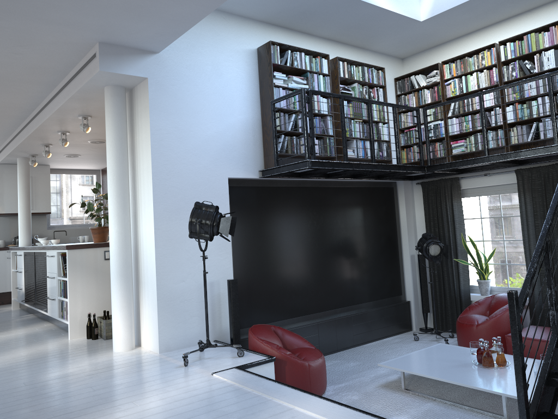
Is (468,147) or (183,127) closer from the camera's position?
(183,127)

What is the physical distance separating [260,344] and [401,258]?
3684 mm

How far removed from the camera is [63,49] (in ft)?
17.1

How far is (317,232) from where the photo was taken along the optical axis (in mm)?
6843

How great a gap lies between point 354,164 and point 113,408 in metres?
3.74

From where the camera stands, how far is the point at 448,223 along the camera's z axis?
7.47 metres

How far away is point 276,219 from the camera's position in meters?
6.41

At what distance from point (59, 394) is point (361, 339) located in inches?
171

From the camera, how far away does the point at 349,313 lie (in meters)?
7.03

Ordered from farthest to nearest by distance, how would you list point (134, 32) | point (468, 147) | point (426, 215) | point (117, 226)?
point (426, 215)
point (468, 147)
point (117, 226)
point (134, 32)

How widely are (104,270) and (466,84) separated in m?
5.76

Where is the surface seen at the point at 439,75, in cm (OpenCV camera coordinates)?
(245, -176, 739)

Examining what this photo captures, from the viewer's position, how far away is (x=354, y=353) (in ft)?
21.8

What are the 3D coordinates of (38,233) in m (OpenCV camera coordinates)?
(-5.54, 0.99, 11.13)

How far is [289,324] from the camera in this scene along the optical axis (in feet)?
20.9

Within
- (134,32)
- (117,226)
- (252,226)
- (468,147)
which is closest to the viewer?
(134,32)

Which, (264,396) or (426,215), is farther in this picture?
(426,215)

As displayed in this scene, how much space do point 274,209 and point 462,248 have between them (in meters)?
3.03

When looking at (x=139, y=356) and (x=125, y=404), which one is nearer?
(x=125, y=404)

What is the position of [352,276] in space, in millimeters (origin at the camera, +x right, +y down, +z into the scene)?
(1099, 1290, 7186)

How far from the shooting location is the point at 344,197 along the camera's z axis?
7.25 meters

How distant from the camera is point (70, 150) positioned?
942 cm

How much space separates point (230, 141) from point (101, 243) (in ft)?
7.49
